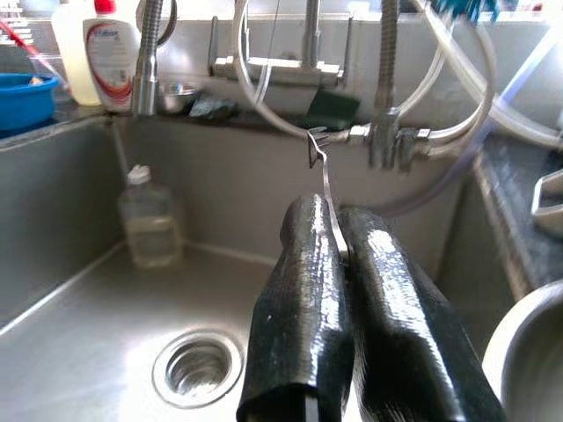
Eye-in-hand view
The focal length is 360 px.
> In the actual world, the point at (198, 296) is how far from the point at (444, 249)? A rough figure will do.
362 mm
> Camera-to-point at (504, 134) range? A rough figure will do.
396 mm
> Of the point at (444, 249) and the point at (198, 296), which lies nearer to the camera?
The point at (444, 249)
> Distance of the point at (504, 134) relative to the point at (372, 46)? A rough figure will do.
189 mm
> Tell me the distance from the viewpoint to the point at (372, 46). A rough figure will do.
445 mm
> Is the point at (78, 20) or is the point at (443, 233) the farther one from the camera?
The point at (78, 20)
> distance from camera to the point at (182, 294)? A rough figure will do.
554 mm
